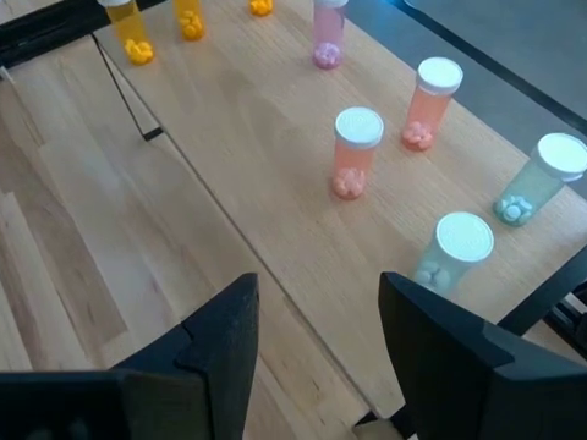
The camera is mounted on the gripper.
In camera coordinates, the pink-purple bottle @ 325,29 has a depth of 0.300 m.
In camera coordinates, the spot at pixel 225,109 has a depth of 0.308 m.
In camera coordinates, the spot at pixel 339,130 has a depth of 0.215 m.
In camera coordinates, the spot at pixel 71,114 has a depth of 0.509 m.
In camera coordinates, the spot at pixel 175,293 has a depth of 0.389 m.
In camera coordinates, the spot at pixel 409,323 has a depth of 0.086 m.
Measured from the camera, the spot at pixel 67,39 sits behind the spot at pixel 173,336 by 0.508 m.
